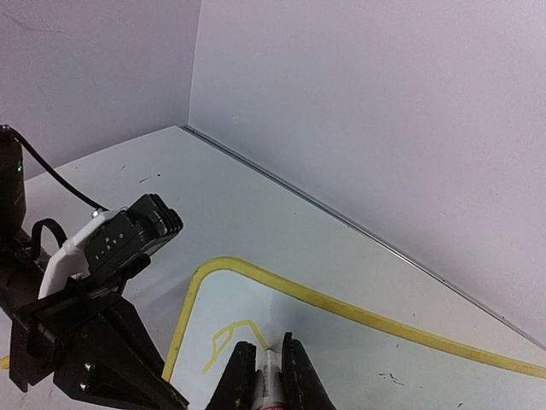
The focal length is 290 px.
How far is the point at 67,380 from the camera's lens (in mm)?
131

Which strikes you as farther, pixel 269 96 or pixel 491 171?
pixel 269 96

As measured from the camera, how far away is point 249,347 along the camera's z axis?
0.087 meters

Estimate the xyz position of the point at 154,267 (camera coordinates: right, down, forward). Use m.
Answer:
(-0.144, 0.080, 0.355)

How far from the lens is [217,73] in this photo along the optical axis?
607mm

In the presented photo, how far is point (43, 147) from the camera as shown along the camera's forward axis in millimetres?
443

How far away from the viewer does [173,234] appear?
14.9cm

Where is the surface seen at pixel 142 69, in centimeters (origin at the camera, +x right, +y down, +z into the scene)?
(-26.4, -29.0, 54.3)

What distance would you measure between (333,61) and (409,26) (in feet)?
0.465

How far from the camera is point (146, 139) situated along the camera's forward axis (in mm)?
609

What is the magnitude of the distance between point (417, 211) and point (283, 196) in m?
0.240

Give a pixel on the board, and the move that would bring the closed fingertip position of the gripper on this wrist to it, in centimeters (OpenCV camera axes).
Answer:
(384, 359), offset (5.4, 2.2, 2.7)

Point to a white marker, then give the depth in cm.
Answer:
[271, 380], 7.3 cm

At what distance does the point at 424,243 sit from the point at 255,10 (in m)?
0.538

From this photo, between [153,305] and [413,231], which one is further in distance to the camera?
[413,231]

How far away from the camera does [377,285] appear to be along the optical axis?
1.332ft

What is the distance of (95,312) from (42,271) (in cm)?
5.1

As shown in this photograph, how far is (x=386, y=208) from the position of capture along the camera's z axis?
19.40 inches

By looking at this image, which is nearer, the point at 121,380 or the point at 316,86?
the point at 121,380
